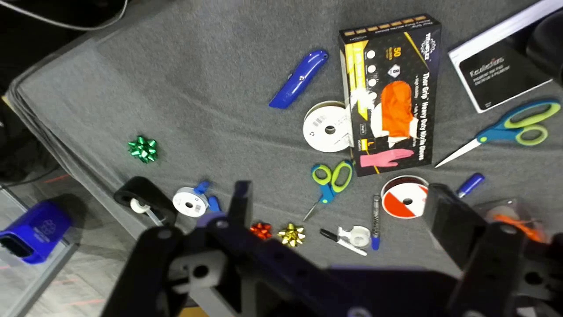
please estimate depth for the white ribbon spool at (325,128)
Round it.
Around 61 cm.

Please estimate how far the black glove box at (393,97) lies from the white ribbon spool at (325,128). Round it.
That's roughly 15 cm.

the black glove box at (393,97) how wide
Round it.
14 cm wide.

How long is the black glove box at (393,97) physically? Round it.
I'd say 25 cm.

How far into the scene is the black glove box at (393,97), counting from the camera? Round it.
49 cm from the camera.

